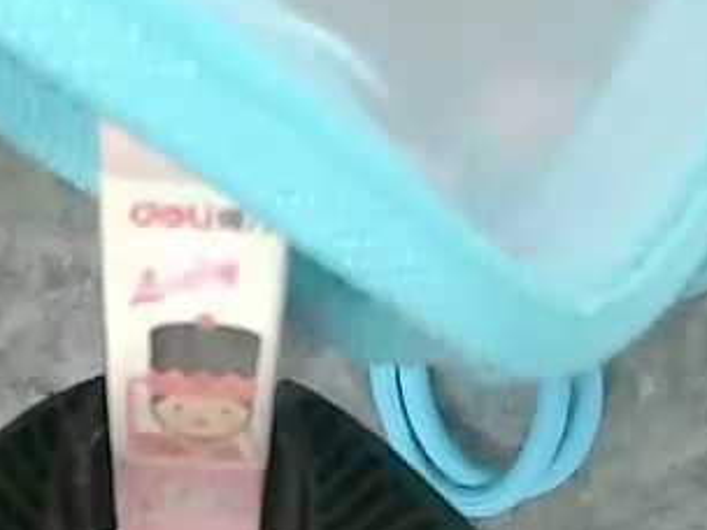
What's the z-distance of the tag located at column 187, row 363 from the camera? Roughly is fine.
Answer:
Close to 11 centimeters.
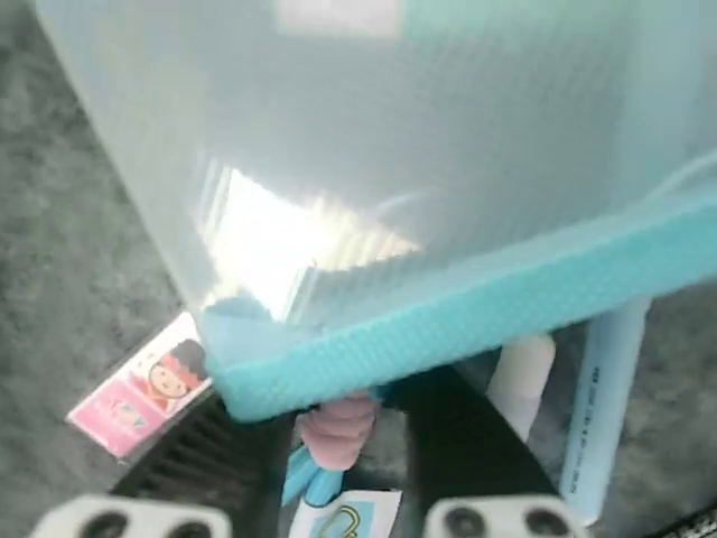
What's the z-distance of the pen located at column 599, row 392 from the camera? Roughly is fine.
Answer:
Close to 12 centimeters.
